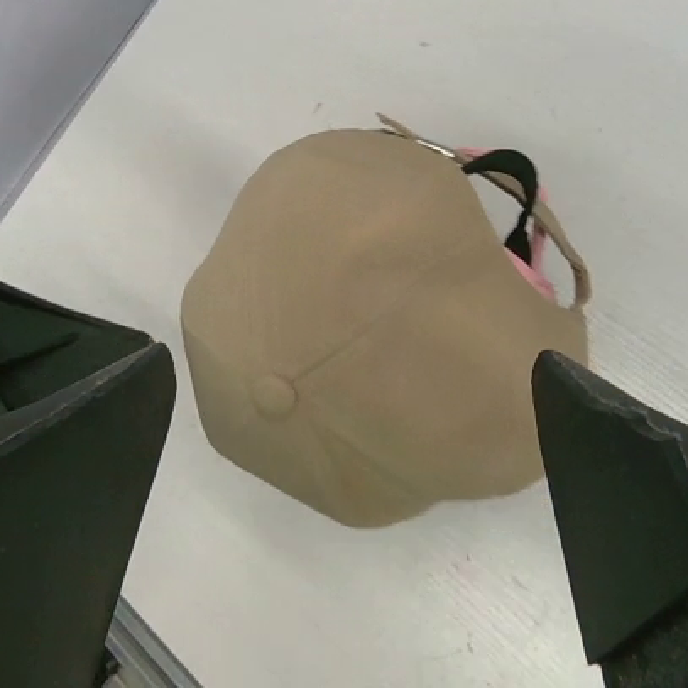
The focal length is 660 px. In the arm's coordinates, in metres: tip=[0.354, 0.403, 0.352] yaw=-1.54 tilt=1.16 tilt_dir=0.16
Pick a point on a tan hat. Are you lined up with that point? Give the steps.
Tan hat: at (365, 325)
Where the gripper would land, going straight down: (451, 406)
Error right in the image: about -0.026 m
Error up in the image: about 0.028 m
Image right, in the arm's axes = (cos(yaw), sin(yaw)) = (cos(-1.54), sin(-1.54)) = (0.031, -1.000)
Image up, in the arm's axes = (-sin(yaw), cos(yaw)) = (1.000, 0.031)
Move = error right * image right + error up * image up = -0.026 * (0.031, -1.000) + 0.028 * (1.000, 0.031) = (0.027, 0.027) m
New position = tip + move = (0.354, 0.403) + (0.027, 0.027) = (0.381, 0.430) m
Length of the move = sqrt(0.027^2 + 0.027^2) = 0.038 m
Lined up (within 0.02 m)? 0.038 >= 0.02, so no
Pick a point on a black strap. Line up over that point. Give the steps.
Black strap: at (507, 163)
Where the gripper would land, going straight down: (451, 406)
Error right in the image: about 0.024 m
Error up in the image: about 0.105 m
Image right, in the arm's axes = (cos(yaw), sin(yaw)) = (cos(-1.54), sin(-1.54)) = (0.031, -1.000)
Image up, in the arm's axes = (-sin(yaw), cos(yaw)) = (1.000, 0.031)
Move = error right * image right + error up * image up = 0.024 * (0.031, -1.000) + 0.105 * (1.000, 0.031) = (0.106, -0.021) m
New position = tip + move = (0.354, 0.403) + (0.106, -0.021) = (0.460, 0.382) m
Length of the move = sqrt(0.106^2 + (-0.021)^2) = 0.108 m
Lined up before moving (within 0.02 m)? 0.108 >= 0.02, so no
